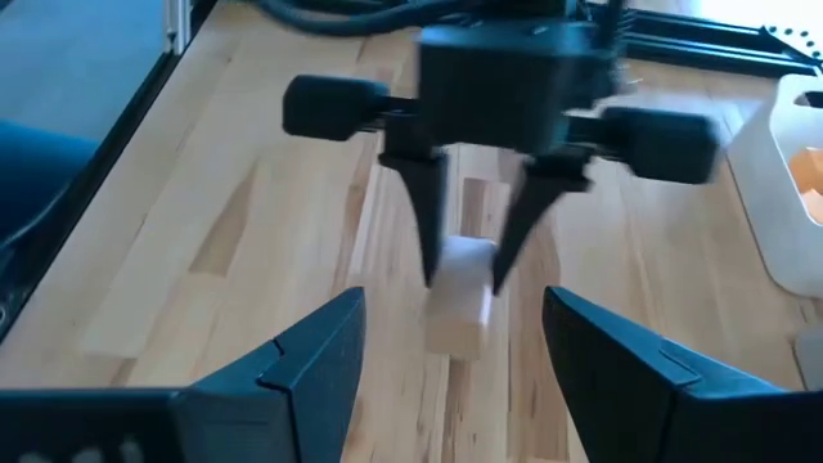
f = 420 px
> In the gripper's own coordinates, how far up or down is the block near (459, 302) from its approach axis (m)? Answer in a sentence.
For the arm to point straight at the block near (459, 302), its up/down shift in gripper coordinates is 0.053 m down.
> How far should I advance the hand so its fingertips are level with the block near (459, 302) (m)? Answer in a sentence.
The along-axis distance from the fingertips to the block near (459, 302) works out to 0.093 m.
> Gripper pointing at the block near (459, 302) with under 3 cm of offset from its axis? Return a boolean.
false
